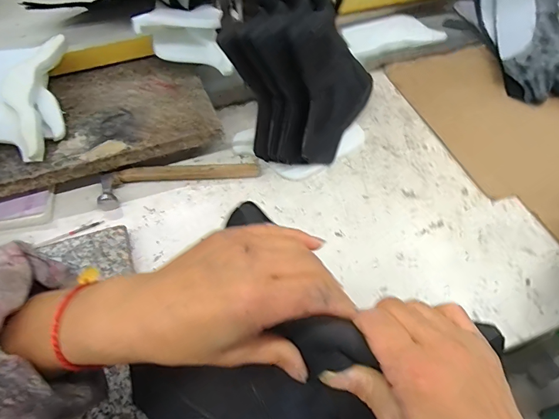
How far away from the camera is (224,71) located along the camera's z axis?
67.3 cm

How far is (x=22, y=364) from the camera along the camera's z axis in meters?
0.22

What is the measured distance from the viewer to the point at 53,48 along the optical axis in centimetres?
63.0

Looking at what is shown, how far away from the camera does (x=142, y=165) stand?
611mm

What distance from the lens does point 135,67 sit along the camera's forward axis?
74.9 cm

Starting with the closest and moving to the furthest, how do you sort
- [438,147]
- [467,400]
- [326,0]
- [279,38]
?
[467,400]
[279,38]
[326,0]
[438,147]

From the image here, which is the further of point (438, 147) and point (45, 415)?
point (438, 147)

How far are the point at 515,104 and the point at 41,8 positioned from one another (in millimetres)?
868

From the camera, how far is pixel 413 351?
214 mm

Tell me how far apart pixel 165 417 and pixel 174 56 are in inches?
22.31

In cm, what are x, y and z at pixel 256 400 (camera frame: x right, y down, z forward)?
(-1.5, 13.0, 27.3)

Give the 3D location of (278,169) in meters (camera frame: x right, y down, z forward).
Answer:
(-0.002, -0.063, 0.627)

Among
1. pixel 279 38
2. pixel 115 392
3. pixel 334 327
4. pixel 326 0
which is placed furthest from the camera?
pixel 326 0

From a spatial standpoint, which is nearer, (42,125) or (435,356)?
(435,356)

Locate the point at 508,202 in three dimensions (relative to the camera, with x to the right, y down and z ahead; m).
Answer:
(0.338, -0.010, 0.594)

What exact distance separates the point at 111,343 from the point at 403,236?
0.44 m

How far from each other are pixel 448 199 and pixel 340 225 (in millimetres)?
170

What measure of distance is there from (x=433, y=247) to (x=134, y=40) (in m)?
0.63

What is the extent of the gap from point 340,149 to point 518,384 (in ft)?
3.10

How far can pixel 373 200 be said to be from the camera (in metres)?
0.60

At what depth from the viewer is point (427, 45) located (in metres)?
0.83

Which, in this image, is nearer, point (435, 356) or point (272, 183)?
point (435, 356)

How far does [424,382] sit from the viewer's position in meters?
0.21
